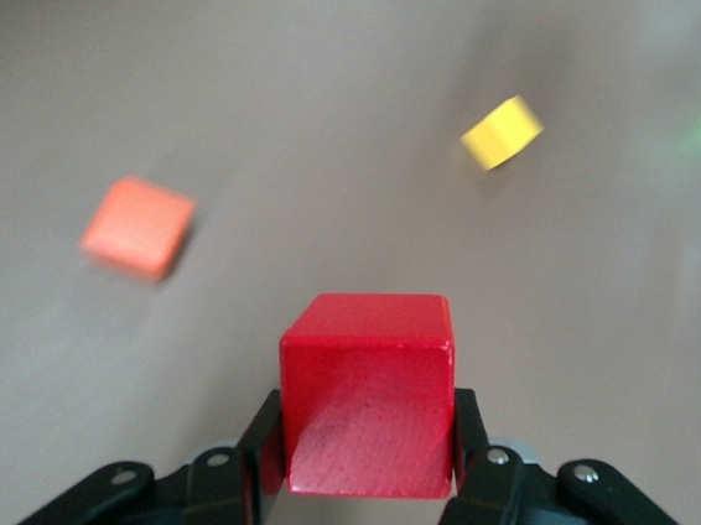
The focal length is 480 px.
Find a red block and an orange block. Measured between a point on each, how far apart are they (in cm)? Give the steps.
Red block: pixel (367, 358), depth ≈ 13.2 cm
Orange block: pixel (136, 230), depth ≈ 32.5 cm
Gap in the image plane ≈ 17.4 cm
Depth gap = 32.5 − 13.2 = 19.3 cm
Straight-line distance = √(gap in the image plane² + depth gap²) = √(17.4² + 19.3²) = 26.0 cm
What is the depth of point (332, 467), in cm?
13.7
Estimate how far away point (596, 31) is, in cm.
72.7
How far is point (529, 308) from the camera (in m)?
0.515
